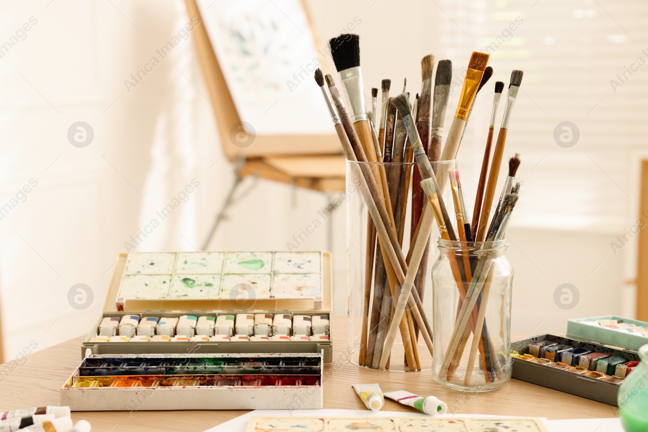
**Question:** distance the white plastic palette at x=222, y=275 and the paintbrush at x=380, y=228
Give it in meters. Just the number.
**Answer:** 0.181

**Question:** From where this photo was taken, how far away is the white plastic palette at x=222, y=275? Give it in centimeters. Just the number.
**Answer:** 86.9

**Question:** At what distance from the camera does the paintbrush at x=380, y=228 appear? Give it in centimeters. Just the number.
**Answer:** 77.1

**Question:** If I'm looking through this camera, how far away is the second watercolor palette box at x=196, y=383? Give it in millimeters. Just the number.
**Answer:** 732

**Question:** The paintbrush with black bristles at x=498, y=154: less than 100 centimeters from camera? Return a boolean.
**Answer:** true

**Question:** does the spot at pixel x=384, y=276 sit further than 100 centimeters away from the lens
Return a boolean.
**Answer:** false

